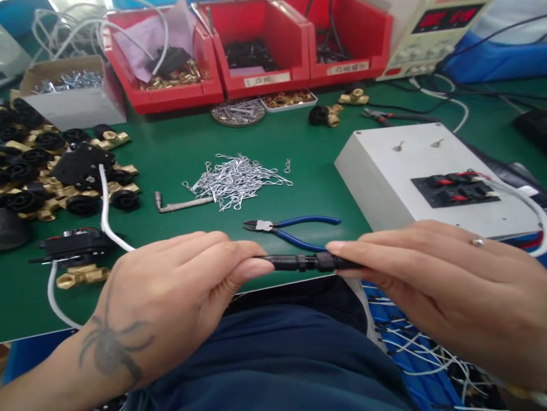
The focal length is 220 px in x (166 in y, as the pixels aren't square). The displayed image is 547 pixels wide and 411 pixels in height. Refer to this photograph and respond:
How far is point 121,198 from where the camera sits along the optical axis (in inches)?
10.42

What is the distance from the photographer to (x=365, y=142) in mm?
298

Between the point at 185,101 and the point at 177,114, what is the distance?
6.6 centimetres

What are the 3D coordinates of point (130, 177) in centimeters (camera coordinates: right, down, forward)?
(-20.5, -5.4, 29.3)

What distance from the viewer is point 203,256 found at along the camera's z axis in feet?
0.34

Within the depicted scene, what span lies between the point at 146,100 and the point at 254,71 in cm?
25.8

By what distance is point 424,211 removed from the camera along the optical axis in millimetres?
243

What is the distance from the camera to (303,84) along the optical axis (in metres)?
0.44

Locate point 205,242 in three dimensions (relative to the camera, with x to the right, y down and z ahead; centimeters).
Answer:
(-3.8, 2.8, 11.6)

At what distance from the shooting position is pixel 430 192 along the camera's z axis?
10.01 inches

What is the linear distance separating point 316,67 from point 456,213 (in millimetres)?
397

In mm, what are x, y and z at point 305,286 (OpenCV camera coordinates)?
(48, 172, 349)

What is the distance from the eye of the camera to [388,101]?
50.2 centimetres

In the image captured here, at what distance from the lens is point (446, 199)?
245 millimetres

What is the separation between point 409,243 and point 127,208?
310 millimetres

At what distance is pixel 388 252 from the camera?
11.1 centimetres
